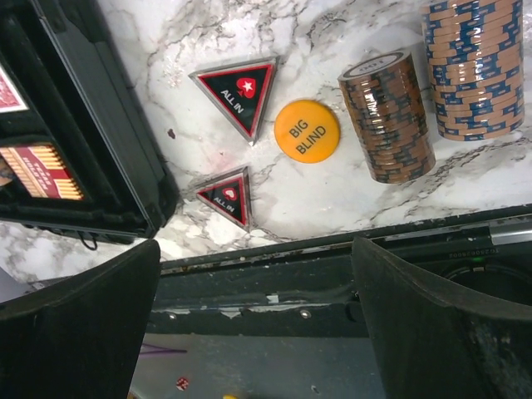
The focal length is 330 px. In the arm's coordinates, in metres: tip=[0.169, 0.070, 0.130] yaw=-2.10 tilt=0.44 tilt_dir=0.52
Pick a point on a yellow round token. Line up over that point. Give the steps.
Yellow round token: pixel (307, 128)
Going straight down, the gripper lands at: (321, 136)
Gap right in the picture ~ -0.010 m
Gap up in the picture ~ 0.005 m
Picture right, in the arm's axes = (cos(yaw), sin(yaw)) = (cos(-2.10), sin(-2.10)) = (-0.505, -0.863)
Picture up, in the arm's axes = (-sin(yaw), cos(yaw)) = (0.863, -0.505)
Move = gap right * picture right + gap up * picture up = -0.010 * (-0.505, -0.863) + 0.005 * (0.863, -0.505) = (0.009, 0.006) m
New position = tip + move = (0.169, 0.070) + (0.009, 0.006) = (0.178, 0.076) m
Distance to move = sqrt(0.009**2 + 0.006**2) = 0.011 m
Already lined up (within 0.02 m)? 0.011 < 0.02, so yes
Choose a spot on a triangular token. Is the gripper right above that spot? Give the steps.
Triangular token: pixel (237, 87)
Going straight down, the gripper lands at: (321, 136)
Gap right in the picture ~ -0.062 m
Gap up in the picture ~ 0.030 m
Picture right, in the arm's axes = (cos(yaw), sin(yaw)) = (cos(-2.10), sin(-2.10)) = (-0.505, -0.863)
Picture up, in the arm's axes = (-sin(yaw), cos(yaw)) = (0.863, -0.505)
Move = gap right * picture right + gap up * picture up = -0.062 * (-0.505, -0.863) + 0.030 * (0.863, -0.505) = (0.057, 0.038) m
New position = tip + move = (0.169, 0.070) + (0.057, 0.038) = (0.226, 0.108) m
Distance to move = sqrt(0.057**2 + 0.038**2) = 0.069 m
Lined up (within 0.02 m)? 0.069 >= 0.02, so no
